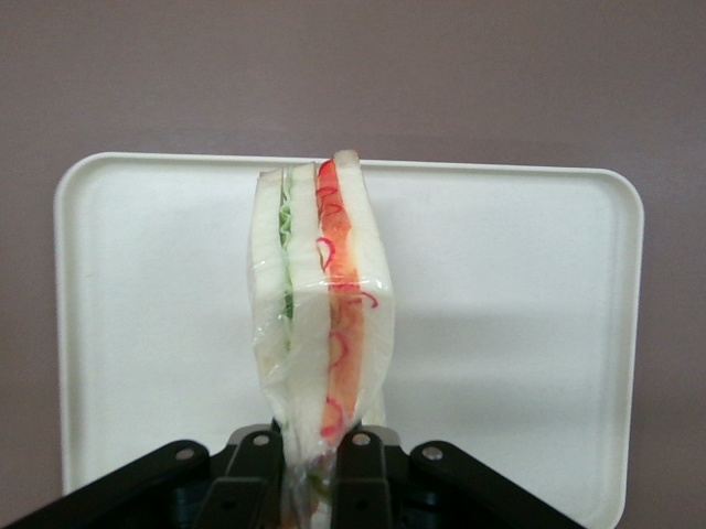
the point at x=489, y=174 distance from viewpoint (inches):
11.4
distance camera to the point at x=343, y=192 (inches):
7.0
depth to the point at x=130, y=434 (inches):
11.1
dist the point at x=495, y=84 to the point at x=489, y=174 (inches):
2.4
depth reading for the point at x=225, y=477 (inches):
3.8
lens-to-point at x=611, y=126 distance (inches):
11.6
